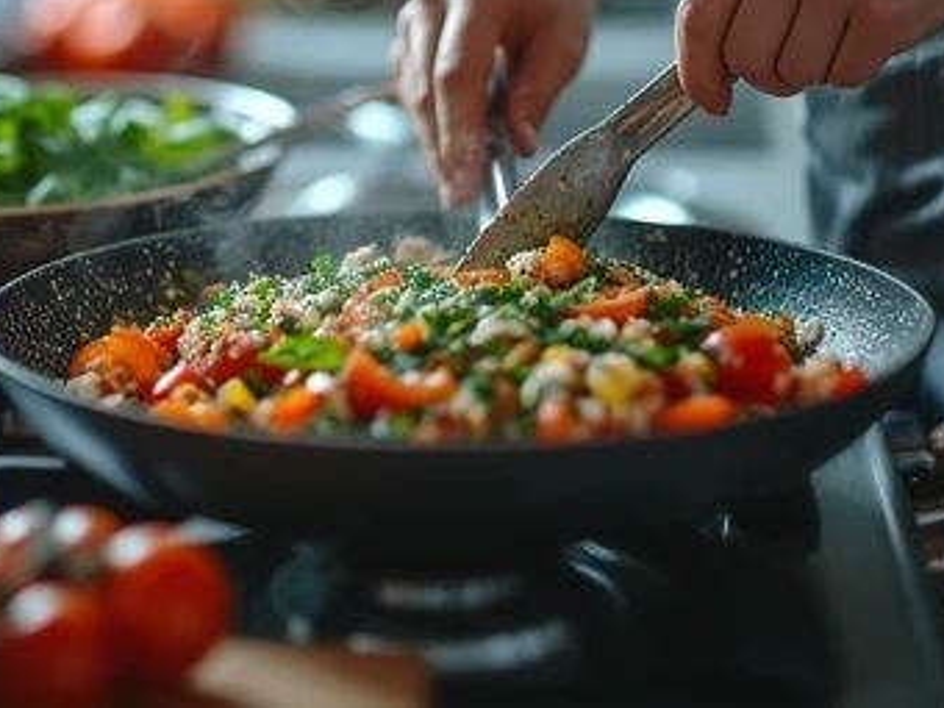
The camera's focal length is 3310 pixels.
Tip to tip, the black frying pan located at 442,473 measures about 31.3 cm.
